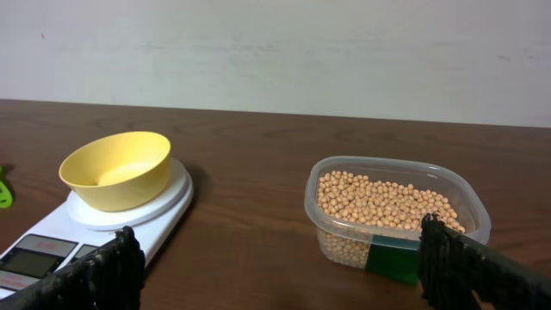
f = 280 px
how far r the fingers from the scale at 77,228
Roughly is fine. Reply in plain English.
It measures 307mm.

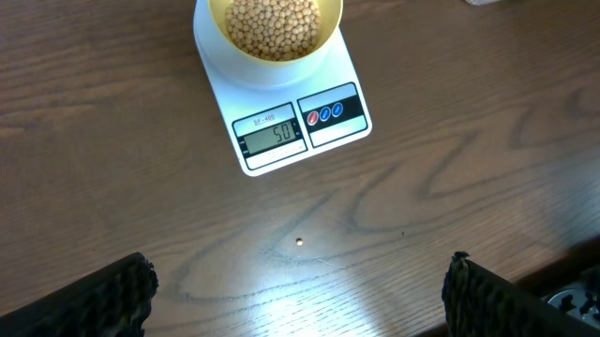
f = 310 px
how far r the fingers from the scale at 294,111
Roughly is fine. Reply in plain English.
It measures 253mm.

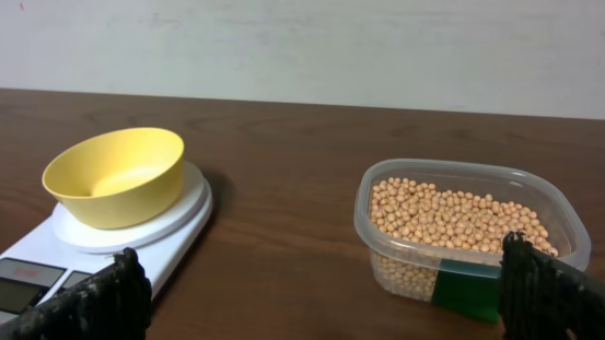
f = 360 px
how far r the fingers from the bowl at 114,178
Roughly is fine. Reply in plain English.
It measures 340mm.

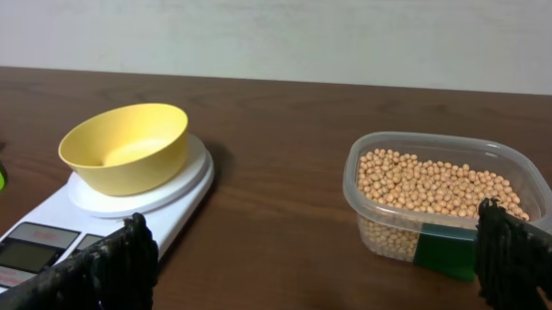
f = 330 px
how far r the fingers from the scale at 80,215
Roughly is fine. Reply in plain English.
It measures 307mm.

